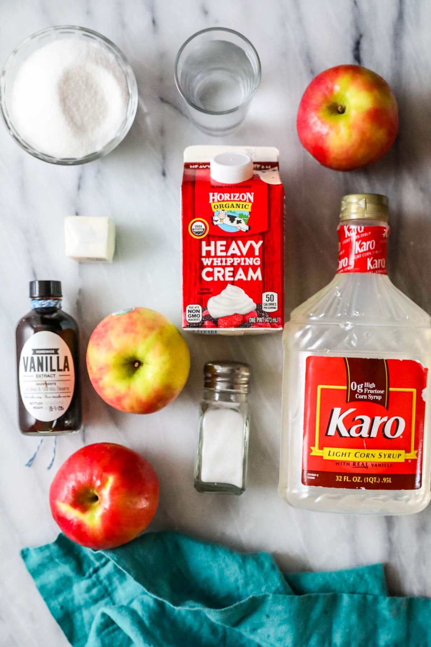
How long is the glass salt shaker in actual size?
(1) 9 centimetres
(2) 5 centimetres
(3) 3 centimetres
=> 1
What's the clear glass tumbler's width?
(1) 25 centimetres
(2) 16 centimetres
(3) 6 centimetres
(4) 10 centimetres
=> 3
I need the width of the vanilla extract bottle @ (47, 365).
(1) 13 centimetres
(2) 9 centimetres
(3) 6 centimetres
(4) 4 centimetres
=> 4
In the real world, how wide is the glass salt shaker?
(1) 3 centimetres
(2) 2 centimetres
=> 1
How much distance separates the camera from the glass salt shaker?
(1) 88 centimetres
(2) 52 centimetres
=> 2
